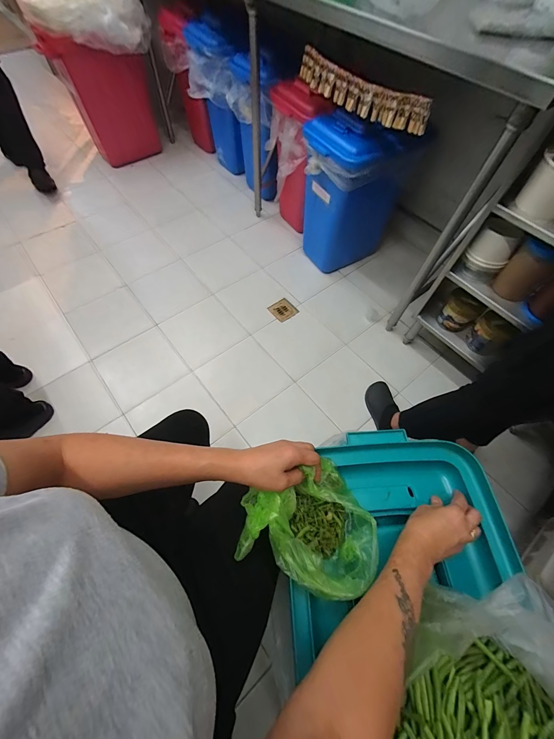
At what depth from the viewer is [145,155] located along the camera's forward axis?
2.115m

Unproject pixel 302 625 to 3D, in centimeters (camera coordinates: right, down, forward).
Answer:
(3.3, 33.5, 37.8)

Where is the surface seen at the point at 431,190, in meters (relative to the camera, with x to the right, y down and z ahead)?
(0.729, -0.843, 1.362)

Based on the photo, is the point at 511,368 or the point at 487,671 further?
the point at 511,368

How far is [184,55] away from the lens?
64.94 inches

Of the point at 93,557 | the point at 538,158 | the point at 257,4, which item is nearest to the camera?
the point at 93,557

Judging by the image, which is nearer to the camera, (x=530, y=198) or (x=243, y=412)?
(x=530, y=198)

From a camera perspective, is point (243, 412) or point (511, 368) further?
point (243, 412)

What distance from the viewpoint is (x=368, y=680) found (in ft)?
0.836

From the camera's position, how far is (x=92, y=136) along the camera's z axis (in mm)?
2003

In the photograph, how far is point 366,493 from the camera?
0.483m

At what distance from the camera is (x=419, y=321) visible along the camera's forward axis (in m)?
1.182

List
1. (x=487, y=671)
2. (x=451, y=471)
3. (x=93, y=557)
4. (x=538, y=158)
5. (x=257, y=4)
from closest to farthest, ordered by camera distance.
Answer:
(x=93, y=557) < (x=487, y=671) < (x=451, y=471) < (x=538, y=158) < (x=257, y=4)

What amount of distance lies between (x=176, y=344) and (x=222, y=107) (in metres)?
1.346

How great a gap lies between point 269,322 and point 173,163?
167.8cm

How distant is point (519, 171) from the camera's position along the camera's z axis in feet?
2.322

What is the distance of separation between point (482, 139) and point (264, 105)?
0.940 meters

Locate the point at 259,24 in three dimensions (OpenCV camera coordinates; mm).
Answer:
(-65, -1314, 1100)

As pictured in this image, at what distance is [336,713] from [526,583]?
0.235m

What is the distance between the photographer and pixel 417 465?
0.489 m

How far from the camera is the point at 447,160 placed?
48.85 inches

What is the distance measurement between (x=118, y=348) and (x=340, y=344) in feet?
3.226

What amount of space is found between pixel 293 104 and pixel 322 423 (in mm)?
1345
